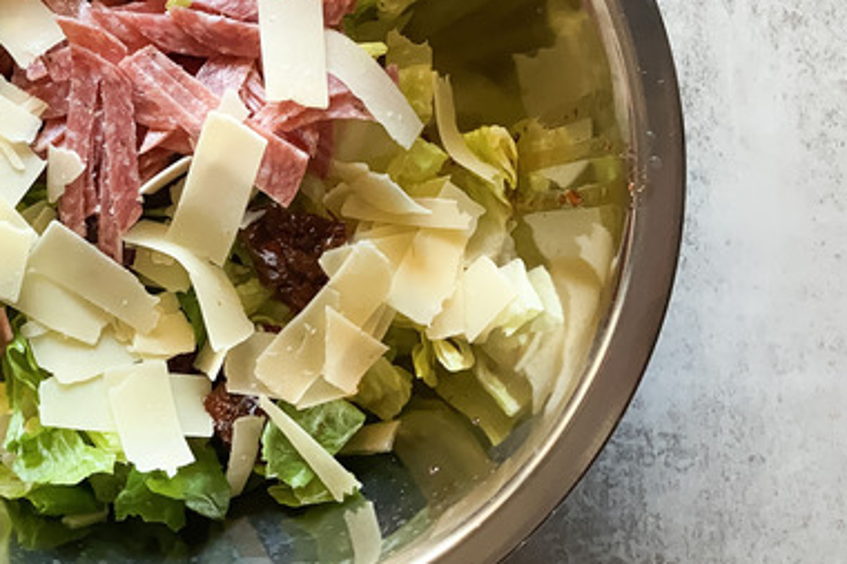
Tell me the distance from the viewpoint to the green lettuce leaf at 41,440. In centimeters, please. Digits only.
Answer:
58.4
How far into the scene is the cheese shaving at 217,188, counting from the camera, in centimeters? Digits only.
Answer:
58.3
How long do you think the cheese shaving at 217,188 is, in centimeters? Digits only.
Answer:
3.7
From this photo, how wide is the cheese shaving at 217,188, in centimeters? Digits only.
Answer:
1.8
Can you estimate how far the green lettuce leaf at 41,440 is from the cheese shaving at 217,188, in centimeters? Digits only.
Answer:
8.3
